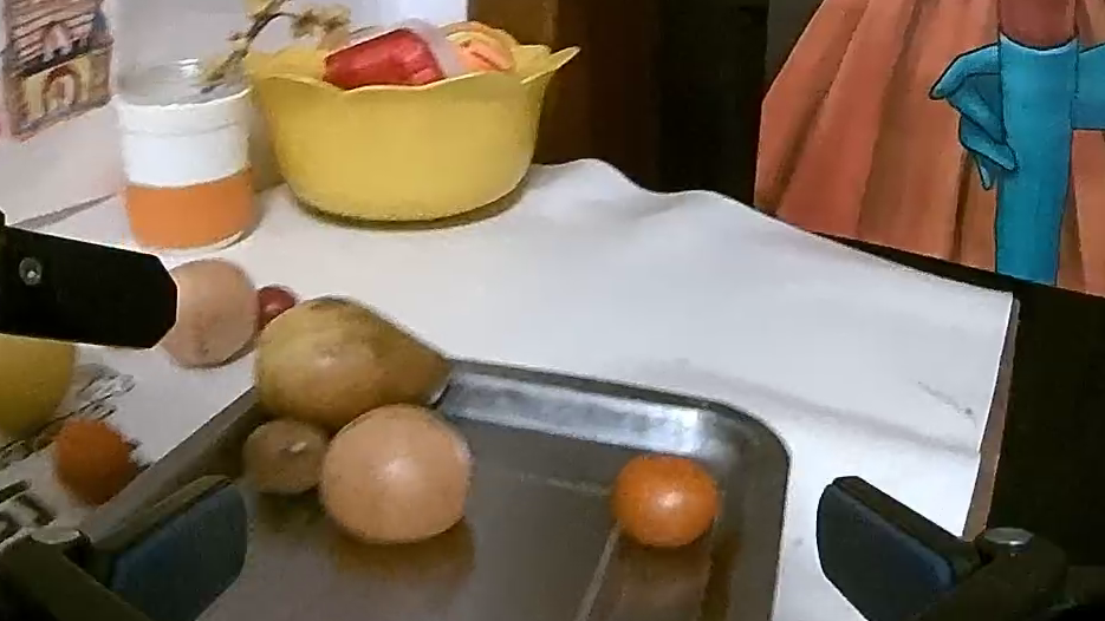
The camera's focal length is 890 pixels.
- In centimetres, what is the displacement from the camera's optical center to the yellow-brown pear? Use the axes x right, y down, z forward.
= [-6.5, 3.1, 30.8]
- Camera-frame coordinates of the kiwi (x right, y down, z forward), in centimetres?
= [-8.3, 6.2, 28.7]
